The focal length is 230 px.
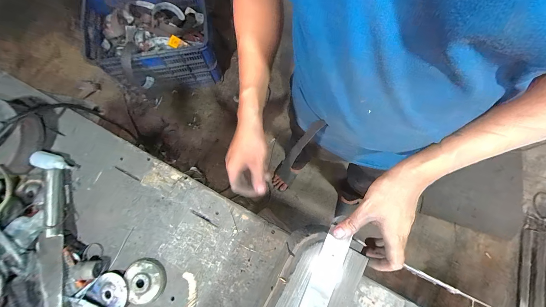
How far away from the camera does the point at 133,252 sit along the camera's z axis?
18.52 inches

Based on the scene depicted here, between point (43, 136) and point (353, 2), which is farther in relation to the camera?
point (43, 136)

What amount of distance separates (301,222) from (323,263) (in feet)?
3.433

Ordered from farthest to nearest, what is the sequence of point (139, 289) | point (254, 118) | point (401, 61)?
point (139, 289) > point (254, 118) > point (401, 61)

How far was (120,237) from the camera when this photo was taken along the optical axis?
18.70 inches

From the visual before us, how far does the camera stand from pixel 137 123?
1.446 m

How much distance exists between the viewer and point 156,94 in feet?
4.631

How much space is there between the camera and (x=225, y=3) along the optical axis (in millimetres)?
1635

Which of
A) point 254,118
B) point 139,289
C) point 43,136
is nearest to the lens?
point 254,118

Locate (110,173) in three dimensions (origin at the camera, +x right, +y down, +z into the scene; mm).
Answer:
(-357, 45, 505)

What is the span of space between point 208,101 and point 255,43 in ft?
3.844

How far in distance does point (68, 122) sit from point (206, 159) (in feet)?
2.945

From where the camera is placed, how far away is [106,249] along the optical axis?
18.44 inches

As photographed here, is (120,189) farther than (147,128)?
No

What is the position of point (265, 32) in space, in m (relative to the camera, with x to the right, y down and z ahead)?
(-0.013, -0.208, 0.397)

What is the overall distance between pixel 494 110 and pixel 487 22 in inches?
6.92

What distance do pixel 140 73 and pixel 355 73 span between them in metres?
1.353

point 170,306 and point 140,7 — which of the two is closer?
point 170,306

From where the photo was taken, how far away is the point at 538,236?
4.191ft

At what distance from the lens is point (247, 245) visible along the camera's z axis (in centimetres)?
47.7

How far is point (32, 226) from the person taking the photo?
0.455 metres

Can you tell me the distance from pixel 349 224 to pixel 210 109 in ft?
4.310

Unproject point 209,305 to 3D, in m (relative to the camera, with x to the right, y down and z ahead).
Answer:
(-0.125, 0.298, 0.452)
